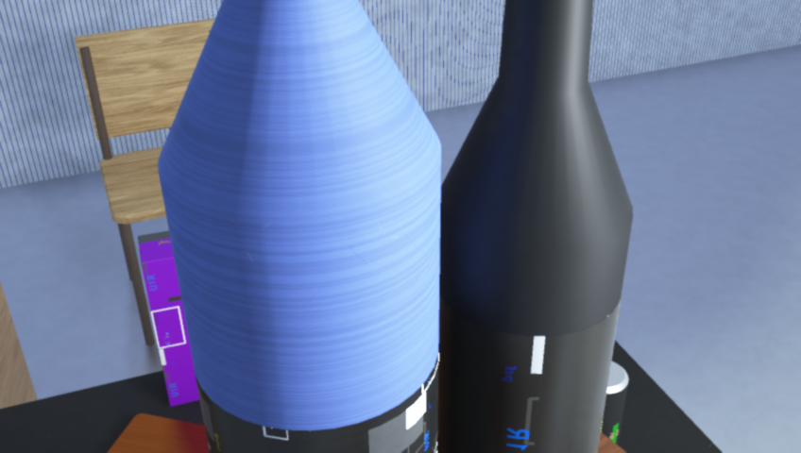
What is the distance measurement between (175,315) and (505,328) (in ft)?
2.316

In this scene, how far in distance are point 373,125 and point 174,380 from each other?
83.4cm

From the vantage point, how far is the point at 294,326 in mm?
242

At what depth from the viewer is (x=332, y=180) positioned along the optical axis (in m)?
0.225

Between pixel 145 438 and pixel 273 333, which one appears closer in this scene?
pixel 273 333

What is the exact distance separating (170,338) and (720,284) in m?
2.252

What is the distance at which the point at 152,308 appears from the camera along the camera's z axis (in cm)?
93.5

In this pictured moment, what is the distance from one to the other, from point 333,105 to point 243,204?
3.6cm

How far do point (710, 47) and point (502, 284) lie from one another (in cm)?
470.5

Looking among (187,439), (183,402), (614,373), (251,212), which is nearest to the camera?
(251,212)

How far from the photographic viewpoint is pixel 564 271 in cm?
29.6

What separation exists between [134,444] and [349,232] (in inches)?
31.70

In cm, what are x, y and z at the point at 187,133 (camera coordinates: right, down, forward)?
(-6.0, -2.6, 23.6)

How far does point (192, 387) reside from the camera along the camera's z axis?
1.006m

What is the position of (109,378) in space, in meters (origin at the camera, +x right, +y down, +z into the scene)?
(-0.844, 0.442, 2.411)

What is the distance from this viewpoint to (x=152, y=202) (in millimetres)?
2364

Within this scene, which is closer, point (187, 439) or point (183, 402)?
point (187, 439)

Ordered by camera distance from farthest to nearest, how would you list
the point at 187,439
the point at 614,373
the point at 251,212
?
the point at 187,439 > the point at 614,373 > the point at 251,212

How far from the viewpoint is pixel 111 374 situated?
242.8 cm

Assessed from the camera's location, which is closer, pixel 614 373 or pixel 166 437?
pixel 614 373

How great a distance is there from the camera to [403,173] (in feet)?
0.776

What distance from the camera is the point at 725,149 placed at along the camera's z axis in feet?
11.997

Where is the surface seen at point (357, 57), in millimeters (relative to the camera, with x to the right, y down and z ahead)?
(-12, -47, 230)
